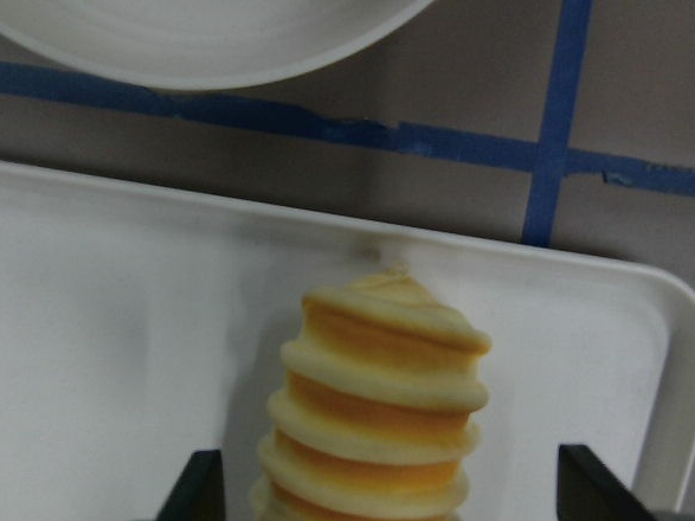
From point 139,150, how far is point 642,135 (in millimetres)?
166

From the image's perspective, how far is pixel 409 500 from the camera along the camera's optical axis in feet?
0.49

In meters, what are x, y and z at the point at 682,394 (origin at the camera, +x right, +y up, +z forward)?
(0.116, -0.047, 0.191)

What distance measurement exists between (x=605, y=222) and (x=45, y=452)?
209 mm

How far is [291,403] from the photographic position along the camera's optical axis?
15.7 cm

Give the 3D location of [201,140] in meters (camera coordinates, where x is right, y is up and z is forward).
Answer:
(-0.047, 0.039, 0.179)

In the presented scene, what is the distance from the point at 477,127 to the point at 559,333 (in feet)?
0.25

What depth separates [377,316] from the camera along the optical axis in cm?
14.9

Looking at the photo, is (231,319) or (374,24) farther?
(231,319)

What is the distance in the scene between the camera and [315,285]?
0.19 metres

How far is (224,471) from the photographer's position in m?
0.20

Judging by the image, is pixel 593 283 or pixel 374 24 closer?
pixel 374 24

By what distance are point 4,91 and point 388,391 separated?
15.3 centimetres

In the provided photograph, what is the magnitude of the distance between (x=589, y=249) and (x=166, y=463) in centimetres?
16.5

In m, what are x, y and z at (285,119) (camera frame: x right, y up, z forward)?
(-0.020, 0.046, 0.179)

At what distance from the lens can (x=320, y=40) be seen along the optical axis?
156 mm

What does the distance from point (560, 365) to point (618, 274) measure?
0.121 ft

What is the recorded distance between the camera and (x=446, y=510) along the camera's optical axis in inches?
6.17

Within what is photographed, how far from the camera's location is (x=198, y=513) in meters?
0.12

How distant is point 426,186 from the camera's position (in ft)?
0.60

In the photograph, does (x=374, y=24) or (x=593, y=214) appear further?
(x=593, y=214)
